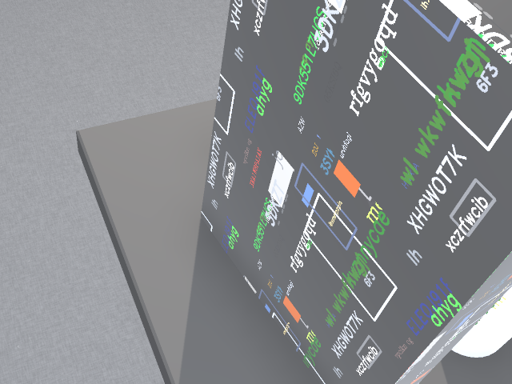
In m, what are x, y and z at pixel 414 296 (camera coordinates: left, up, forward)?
(-0.074, -0.049, 0.316)

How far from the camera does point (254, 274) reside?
1.540ft

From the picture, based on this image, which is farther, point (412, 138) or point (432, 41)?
point (412, 138)

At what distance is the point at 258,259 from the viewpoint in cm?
45.2

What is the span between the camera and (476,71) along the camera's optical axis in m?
0.230

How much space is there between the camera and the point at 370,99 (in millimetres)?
284

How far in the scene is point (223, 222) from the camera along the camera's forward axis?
0.478 metres

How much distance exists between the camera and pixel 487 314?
16.95 inches

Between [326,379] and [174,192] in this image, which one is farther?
[174,192]

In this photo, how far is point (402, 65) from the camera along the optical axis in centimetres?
26.0

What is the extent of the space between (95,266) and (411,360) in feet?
3.147

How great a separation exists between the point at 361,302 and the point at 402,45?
0.154 meters

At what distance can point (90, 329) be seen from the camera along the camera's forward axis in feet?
3.789

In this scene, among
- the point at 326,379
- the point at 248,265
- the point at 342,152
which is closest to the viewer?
the point at 342,152

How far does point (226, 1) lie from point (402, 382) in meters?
1.452

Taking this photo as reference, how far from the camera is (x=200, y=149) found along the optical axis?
0.551 meters

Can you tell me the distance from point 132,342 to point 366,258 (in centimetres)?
88.6

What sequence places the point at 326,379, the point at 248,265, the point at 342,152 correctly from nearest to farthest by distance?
the point at 342,152 → the point at 326,379 → the point at 248,265

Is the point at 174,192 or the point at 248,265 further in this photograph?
the point at 174,192

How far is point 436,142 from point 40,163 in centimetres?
118.5

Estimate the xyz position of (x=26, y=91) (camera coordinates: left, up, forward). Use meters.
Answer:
(0.487, 0.214, 1.439)

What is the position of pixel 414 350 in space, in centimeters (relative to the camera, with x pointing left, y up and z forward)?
(-7.8, -7.8, 33.4)

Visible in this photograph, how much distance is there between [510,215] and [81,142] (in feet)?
1.241
